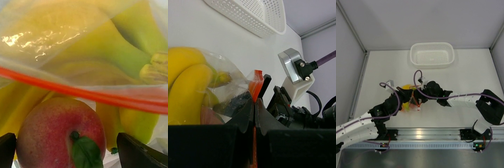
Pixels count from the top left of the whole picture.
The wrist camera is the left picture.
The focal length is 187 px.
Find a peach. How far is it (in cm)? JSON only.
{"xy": [58, 150], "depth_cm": 12.7}
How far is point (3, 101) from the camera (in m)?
0.15
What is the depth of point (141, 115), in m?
0.15
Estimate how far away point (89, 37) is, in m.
0.15
